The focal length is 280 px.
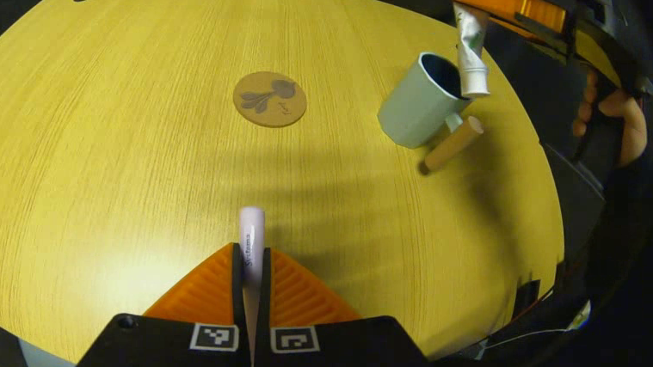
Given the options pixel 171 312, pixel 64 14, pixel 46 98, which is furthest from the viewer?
pixel 64 14

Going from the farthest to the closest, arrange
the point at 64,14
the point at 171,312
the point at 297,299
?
1. the point at 64,14
2. the point at 297,299
3. the point at 171,312

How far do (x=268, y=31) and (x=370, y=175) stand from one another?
29.1 centimetres

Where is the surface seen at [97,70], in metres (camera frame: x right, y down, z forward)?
(-0.275, -0.151, 0.222)

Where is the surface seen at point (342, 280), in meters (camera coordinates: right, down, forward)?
(0.020, 0.102, 0.242)

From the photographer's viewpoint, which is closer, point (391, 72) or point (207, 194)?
point (207, 194)

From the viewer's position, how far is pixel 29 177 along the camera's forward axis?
0.499 ft

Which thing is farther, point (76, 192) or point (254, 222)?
point (76, 192)

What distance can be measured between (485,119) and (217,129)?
460mm

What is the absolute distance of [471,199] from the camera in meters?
0.34

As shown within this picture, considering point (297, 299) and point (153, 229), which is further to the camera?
point (153, 229)

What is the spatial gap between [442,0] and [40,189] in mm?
922

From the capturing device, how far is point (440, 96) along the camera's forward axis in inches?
9.66

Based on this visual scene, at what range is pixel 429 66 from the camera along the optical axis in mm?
278

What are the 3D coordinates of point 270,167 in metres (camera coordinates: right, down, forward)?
(-0.053, -0.018, 0.259)

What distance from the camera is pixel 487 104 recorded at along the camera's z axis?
47.3cm

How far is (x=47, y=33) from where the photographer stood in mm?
198

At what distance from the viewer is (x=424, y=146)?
0.35m

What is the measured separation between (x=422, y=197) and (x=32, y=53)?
598 mm

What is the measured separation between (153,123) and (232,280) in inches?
8.47

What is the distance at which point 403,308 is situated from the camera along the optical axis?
0.827ft

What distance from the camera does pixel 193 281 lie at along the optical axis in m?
0.10

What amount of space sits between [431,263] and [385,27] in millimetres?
499
